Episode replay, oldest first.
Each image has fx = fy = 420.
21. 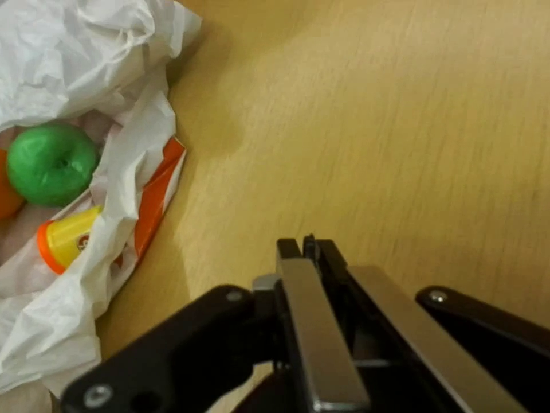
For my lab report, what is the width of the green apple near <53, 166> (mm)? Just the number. 81
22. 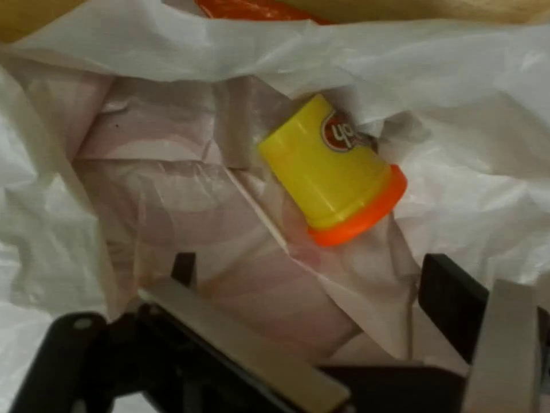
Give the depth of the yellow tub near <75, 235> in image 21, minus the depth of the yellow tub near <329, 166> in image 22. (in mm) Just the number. 171
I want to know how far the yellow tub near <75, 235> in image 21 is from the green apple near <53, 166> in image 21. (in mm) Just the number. 69
